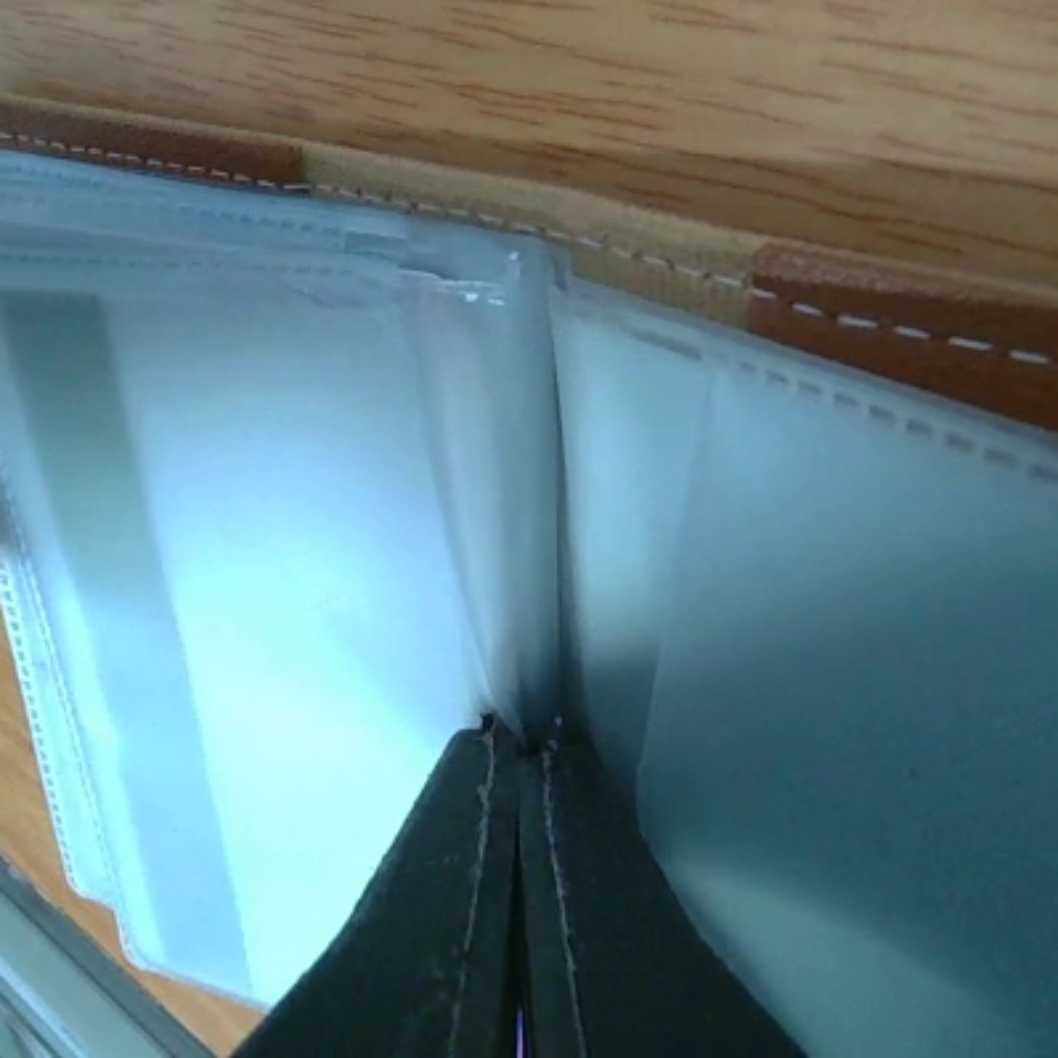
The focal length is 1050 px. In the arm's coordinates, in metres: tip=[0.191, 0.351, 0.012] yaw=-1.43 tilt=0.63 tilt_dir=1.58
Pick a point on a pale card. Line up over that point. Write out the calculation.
Pale card: at (202, 582)
Going straight down, the gripper lands at: (543, 759)
Gap right in the picture ≈ -0.030 m
Gap up in the picture ≈ 0.014 m
Picture right, in the arm's axes = (cos(yaw), sin(yaw)) = (cos(-1.43), sin(-1.43)) = (0.140, -0.990)
Picture up, in the arm's axes = (-sin(yaw), cos(yaw)) = (0.990, 0.140)
Move = gap right · picture right + gap up · picture up = -0.030 · (0.140, -0.990) + 0.014 · (0.990, 0.140) = (0.010, 0.032) m
Goal = tip + move = (0.191, 0.351) + (0.010, 0.032) = (0.201, 0.383) m
Length of the move = √(0.010² + 0.032²) = 0.034 m
Already lined up (within 0.02 m)? 0.034 ≥ 0.02, so no
